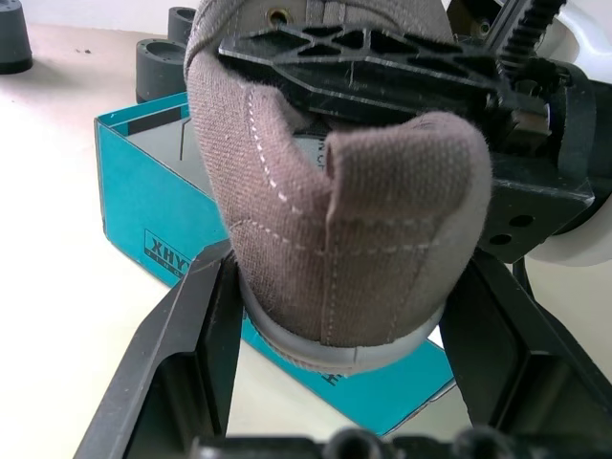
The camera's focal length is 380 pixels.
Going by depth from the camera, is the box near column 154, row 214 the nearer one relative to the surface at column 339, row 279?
No.
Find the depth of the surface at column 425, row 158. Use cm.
Roughly 5.3 centimeters.
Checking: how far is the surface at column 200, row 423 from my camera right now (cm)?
That's 6.9 centimeters.
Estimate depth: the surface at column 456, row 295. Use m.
I'd estimate 0.082 meters.
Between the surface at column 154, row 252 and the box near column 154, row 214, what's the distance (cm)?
I'd say 3.0 centimeters.
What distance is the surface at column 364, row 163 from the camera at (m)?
It's roughly 0.052 meters from the lens.
